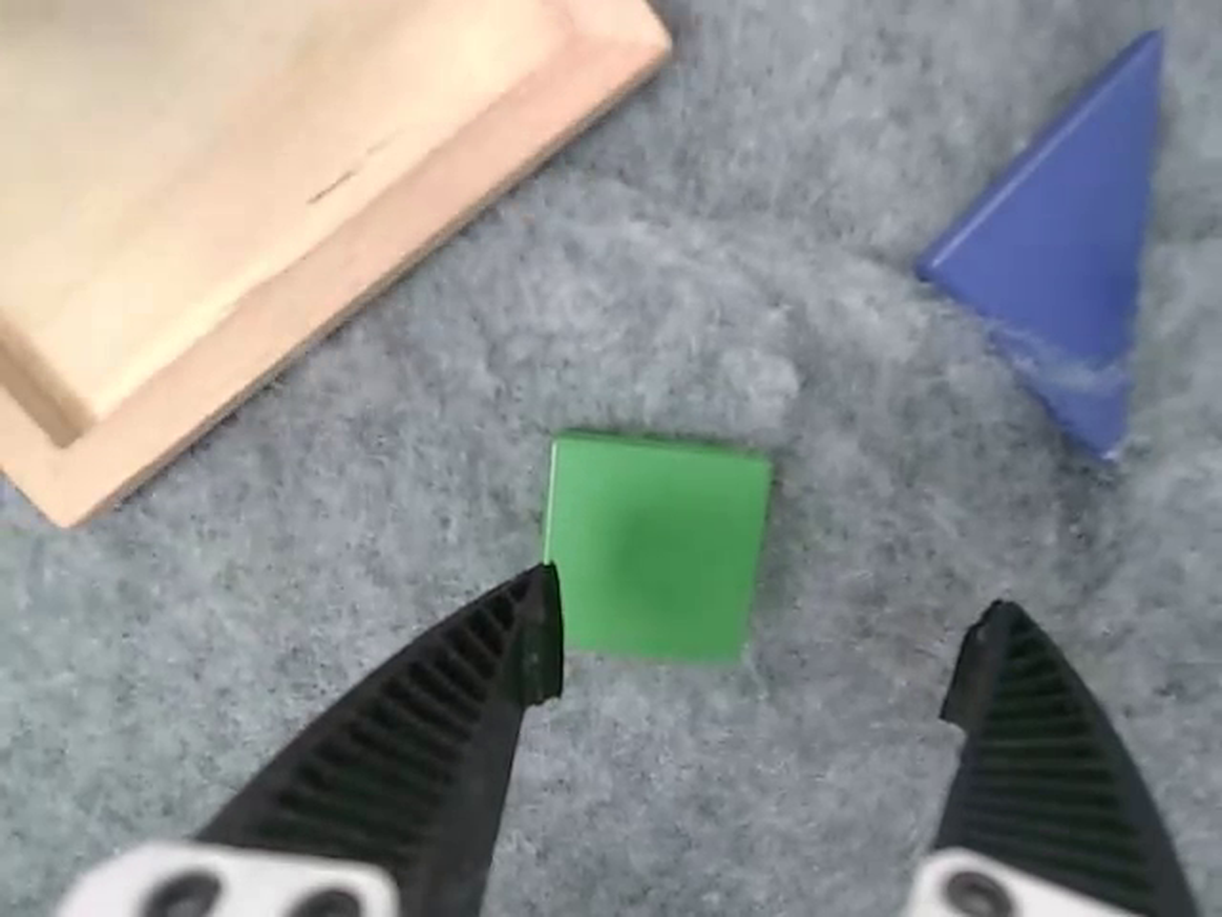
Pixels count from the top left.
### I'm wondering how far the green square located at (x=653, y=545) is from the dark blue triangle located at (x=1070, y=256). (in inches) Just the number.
3.1

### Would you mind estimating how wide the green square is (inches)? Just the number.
1.4

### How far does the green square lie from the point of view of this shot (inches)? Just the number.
5.6

